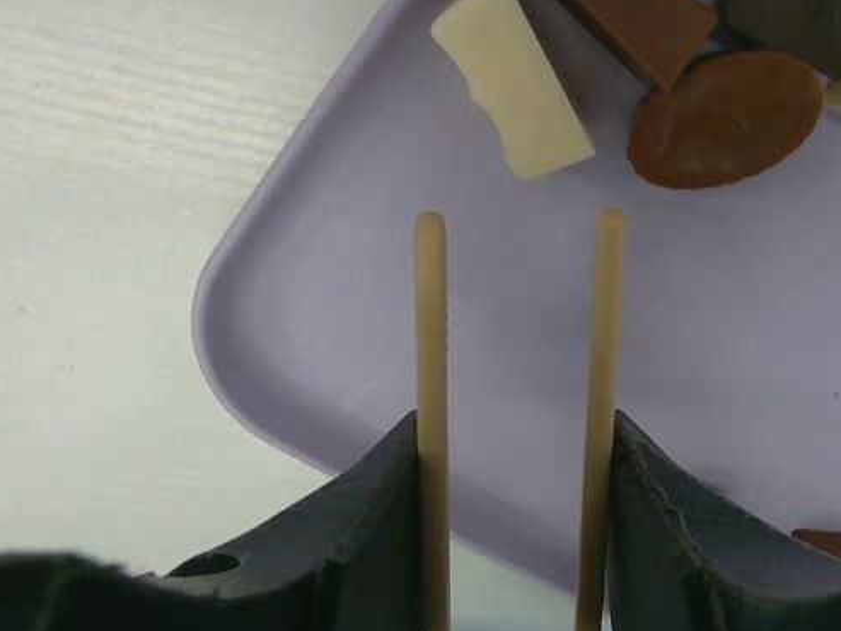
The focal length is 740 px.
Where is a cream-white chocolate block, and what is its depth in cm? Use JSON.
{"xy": [483, 34], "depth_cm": 12.4}
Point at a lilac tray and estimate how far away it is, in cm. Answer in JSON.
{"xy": [800, 268], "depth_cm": 17.4}
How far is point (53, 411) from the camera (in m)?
0.178
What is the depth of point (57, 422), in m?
0.180
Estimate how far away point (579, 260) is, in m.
0.168
